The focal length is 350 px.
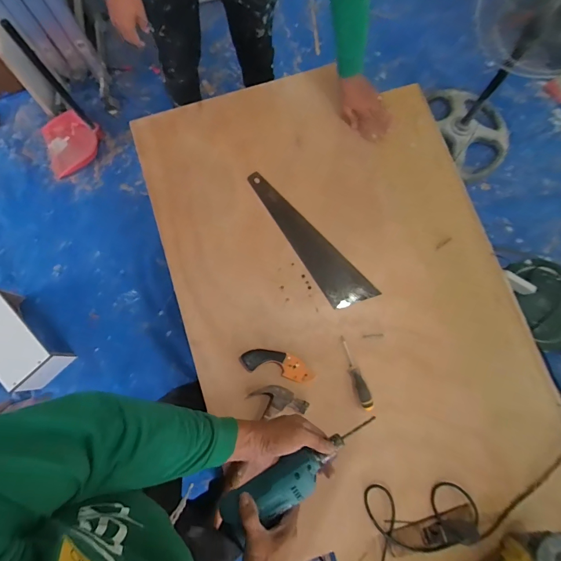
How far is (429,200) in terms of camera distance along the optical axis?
870 mm

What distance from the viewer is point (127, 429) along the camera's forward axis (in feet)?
1.234

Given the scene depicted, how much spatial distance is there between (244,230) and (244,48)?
0.713 metres

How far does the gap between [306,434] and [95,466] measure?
0.957ft

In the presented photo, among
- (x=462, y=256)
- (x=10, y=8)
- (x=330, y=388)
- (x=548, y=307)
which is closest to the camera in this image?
(x=330, y=388)

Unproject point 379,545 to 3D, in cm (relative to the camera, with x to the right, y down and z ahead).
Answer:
(21.2, 56.7, 76.1)

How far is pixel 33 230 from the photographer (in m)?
1.547

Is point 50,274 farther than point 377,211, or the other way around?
point 50,274

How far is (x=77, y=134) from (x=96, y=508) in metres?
1.754

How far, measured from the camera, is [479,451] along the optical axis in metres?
0.828

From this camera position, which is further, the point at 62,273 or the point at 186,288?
the point at 62,273

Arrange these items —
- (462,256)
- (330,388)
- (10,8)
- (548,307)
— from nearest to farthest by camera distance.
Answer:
(330,388) → (462,256) → (548,307) → (10,8)

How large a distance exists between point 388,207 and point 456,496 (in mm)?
680

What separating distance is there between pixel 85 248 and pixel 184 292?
37.44 inches

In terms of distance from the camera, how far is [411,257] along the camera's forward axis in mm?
886

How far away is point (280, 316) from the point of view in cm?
84.3

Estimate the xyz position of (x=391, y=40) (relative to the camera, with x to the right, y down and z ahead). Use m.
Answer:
(0.545, -1.176, 1.742)

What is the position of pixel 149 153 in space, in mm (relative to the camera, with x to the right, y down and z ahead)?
(-337, -326, 912)

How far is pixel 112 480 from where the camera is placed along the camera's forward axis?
0.376m

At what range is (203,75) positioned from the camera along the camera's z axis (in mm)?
1774

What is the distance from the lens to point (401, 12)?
190.2 cm

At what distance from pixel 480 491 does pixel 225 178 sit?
0.974 meters
